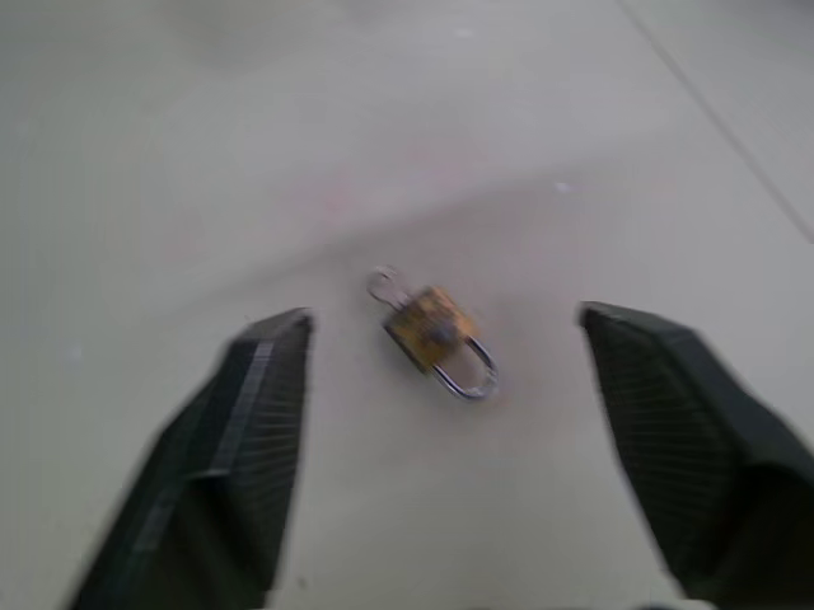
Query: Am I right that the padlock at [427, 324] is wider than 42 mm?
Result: no
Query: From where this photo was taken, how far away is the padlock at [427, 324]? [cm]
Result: 15.7 cm
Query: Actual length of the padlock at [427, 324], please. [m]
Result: 0.059 m
